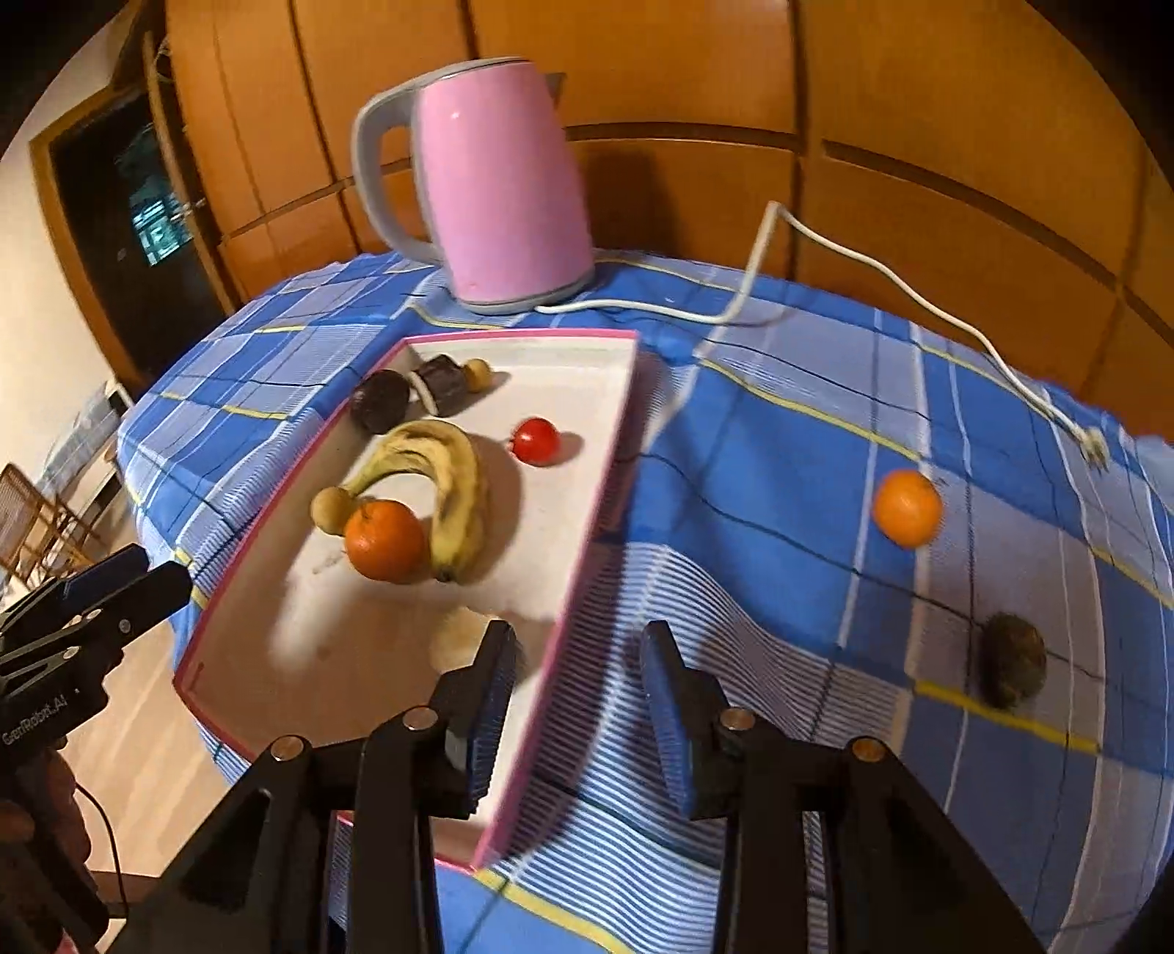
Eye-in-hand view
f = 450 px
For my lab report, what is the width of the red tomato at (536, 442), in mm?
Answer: 26 mm
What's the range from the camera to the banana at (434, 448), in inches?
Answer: 9.1 in
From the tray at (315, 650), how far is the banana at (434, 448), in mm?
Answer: 122 mm
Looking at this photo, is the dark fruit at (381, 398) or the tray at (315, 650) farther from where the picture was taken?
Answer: the dark fruit
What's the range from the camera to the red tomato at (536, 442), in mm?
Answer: 234 mm
